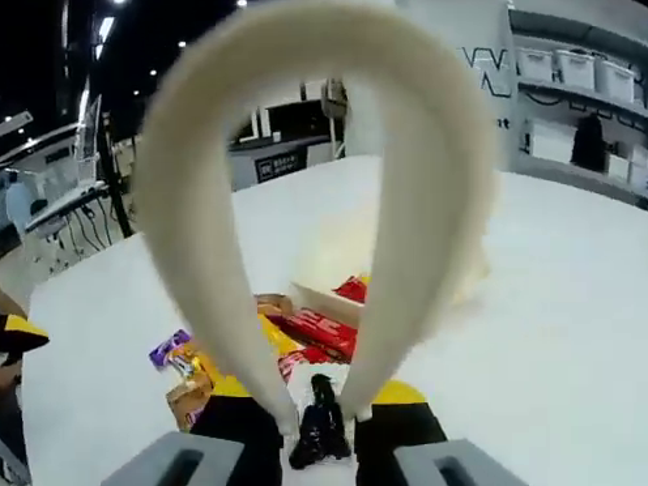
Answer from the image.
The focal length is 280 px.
please estimate depth for the surface at column 136, row 356
Give it in cm. No need to be exact. ~20 centimeters
I'm wondering how far the surface at column 461, row 42 is from the surface at column 124, row 331. Give it in cm. No need to be exact. ~289 centimeters
Given 5.1 centimeters, is the surface at column 333, row 482 nearer the camera than that? no
Between the surface at column 242, row 186 and the surface at column 261, row 209, which is nearer the lens? the surface at column 261, row 209
Which one is closer up, the surface at column 124, row 331 or the surface at column 518, row 246? the surface at column 124, row 331
I need to know: is the surface at column 461, row 42 over 70 centimeters from the camera? yes
Find the real distance, not the image one, between the surface at column 333, row 482 and the surface at column 242, row 186. Give it in cm. No need to be exact. ~232 centimeters
